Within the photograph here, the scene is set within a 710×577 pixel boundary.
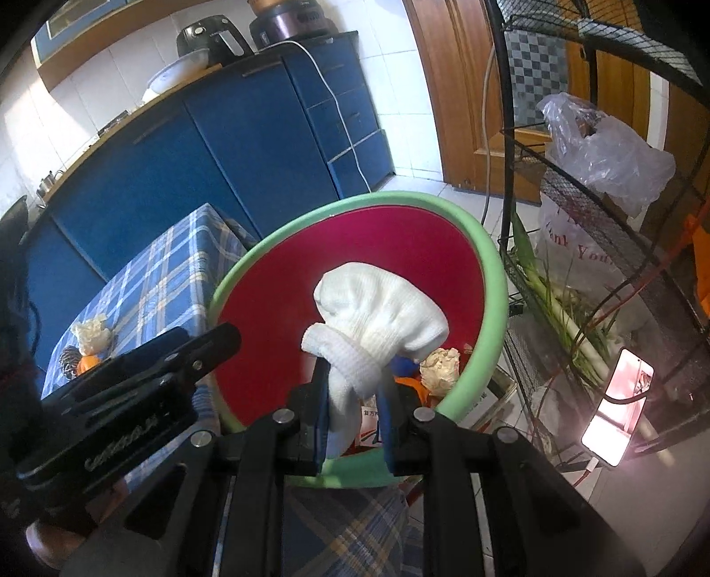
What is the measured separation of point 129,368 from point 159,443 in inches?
3.66

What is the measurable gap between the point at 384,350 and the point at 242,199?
0.83m

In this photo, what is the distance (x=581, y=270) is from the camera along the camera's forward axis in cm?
28.9

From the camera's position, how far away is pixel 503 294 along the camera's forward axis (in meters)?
0.14

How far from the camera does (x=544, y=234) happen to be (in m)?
0.35

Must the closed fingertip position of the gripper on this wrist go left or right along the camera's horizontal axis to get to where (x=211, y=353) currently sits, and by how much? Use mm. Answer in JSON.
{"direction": "left", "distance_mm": 71}

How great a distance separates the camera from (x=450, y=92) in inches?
29.06

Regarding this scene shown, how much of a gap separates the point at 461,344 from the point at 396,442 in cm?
28.1

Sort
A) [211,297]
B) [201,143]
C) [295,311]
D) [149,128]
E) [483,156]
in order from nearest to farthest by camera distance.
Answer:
[211,297], [295,311], [149,128], [201,143], [483,156]

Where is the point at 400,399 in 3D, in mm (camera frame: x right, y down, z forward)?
(17, 36, 86)

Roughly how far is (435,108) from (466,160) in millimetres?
249

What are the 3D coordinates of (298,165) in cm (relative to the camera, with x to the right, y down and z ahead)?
(-19.2, -46.2, 89.2)

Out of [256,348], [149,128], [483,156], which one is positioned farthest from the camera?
[483,156]

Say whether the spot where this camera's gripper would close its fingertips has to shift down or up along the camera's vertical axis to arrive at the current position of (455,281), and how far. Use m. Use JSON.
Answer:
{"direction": "up", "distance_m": 0.048}

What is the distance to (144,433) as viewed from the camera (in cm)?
6.2

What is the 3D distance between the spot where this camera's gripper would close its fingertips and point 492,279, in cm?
9.3

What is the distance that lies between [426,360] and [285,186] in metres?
0.79

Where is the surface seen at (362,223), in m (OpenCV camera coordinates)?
(0.011, -0.073, 0.275)

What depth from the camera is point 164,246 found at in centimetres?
32.6

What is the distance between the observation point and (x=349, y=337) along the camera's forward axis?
10.3 cm

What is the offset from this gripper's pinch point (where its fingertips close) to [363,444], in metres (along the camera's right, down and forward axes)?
(0.013, 0.137, 0.151)

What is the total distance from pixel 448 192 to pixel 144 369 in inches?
48.41

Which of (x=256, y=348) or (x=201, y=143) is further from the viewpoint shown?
(x=201, y=143)

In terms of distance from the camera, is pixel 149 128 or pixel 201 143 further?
pixel 201 143

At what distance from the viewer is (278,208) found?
0.90 metres

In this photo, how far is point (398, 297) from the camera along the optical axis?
0.12 meters

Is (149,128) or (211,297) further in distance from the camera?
(149,128)
